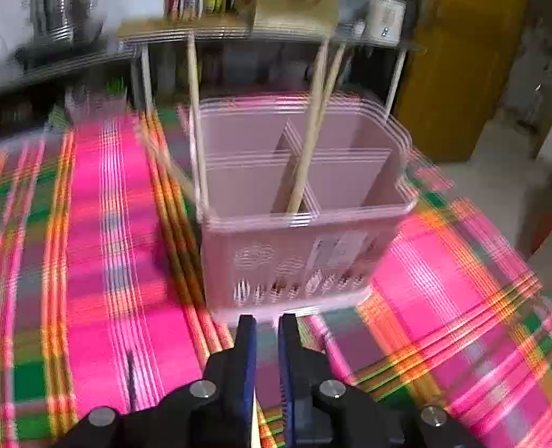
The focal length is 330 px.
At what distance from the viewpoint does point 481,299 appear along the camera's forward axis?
0.294m

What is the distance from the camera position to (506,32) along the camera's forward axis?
1.282 meters

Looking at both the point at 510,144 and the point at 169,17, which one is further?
the point at 510,144

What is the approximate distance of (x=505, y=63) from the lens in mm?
1450

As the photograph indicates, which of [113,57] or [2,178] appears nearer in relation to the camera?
[2,178]

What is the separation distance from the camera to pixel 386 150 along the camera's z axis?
0.786ft

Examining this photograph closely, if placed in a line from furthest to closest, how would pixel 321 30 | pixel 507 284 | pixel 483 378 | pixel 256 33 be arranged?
pixel 321 30, pixel 256 33, pixel 507 284, pixel 483 378

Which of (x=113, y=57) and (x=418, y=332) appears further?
(x=113, y=57)

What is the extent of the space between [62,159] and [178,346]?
34.0cm

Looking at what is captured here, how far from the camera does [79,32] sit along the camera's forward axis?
795 mm

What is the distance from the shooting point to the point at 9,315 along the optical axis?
223mm

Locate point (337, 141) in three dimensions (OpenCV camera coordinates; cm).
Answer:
(5.2, -7.0, 26.9)

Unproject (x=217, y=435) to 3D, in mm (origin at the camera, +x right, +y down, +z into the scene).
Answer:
(-13, 49, 65)

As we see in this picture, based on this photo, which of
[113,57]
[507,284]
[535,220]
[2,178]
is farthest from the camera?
[535,220]

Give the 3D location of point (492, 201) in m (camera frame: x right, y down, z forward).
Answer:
(1.321, -0.151, 1.684)

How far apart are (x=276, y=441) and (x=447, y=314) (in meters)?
0.198

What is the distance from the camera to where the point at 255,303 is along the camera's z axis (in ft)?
0.819

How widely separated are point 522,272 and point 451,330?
16.4 cm

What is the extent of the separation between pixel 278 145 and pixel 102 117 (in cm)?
100.0

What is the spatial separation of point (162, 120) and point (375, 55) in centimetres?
133.4

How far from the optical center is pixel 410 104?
143.2 cm

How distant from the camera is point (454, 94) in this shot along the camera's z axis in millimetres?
1493

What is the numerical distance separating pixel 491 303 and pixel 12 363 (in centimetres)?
46.9
